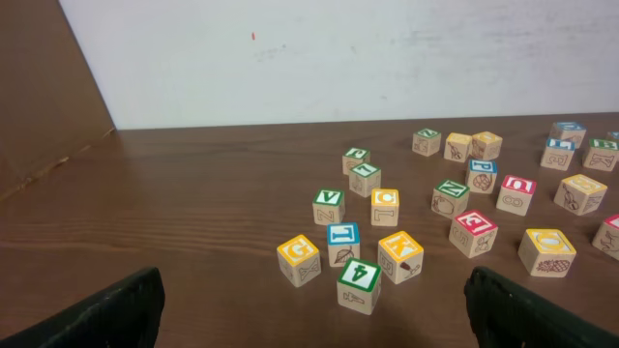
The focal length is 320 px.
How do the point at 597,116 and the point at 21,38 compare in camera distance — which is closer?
the point at 21,38

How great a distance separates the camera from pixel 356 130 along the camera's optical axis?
0.575 metres

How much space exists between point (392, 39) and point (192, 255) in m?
0.455

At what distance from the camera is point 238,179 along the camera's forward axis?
0.465 meters

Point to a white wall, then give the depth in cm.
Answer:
[338, 58], 55.7 cm

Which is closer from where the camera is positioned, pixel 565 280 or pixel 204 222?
pixel 565 280

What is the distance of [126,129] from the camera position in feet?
2.256

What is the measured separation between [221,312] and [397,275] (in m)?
0.159

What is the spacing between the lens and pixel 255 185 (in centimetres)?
44.8

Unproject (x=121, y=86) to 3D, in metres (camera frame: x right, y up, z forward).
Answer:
(-0.388, 0.179, 0.635)

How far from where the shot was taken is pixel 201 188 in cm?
45.3

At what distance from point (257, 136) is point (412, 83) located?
29.8cm

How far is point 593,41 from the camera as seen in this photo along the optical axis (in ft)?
1.629

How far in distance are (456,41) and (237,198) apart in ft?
1.435

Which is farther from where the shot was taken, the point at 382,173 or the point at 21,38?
the point at 21,38

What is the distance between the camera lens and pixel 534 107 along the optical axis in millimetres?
560

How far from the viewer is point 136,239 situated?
0.370m

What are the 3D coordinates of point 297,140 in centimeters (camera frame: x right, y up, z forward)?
(-2.6, 6.0, 56.1)
